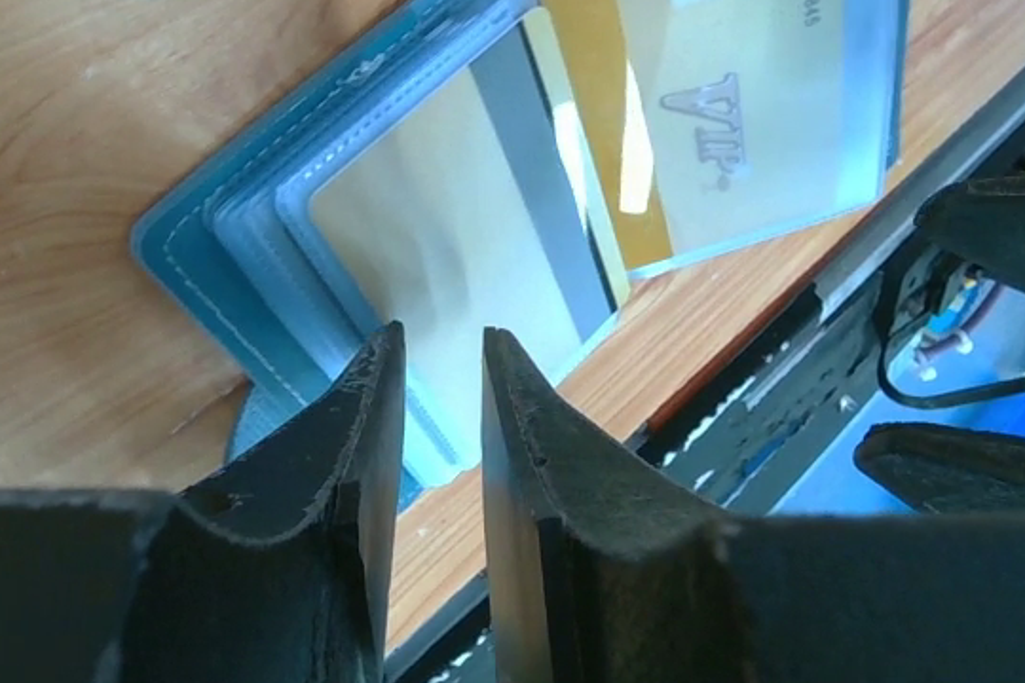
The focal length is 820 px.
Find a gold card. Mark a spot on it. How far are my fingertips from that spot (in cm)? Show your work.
Where the fingertips would meet: pixel (442, 345), depth ≈ 14.9 cm
Gold card: pixel (699, 14), depth ≈ 14.9 cm
Forward = object depth − fingertip depth = 14.9 − 14.9 = 0.0 cm
Right of the fingertips ≈ 4.7 cm
Down from the fingertips ≈ -6.0 cm
Straight-line distance = √(forward² + right² + down²) = √(0.0² + 4.7² + (-6.0)²) = 7.6 cm
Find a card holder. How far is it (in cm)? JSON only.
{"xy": [236, 249], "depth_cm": 12.5}
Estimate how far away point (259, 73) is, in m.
0.12
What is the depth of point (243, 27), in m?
0.12
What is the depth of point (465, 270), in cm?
15.6
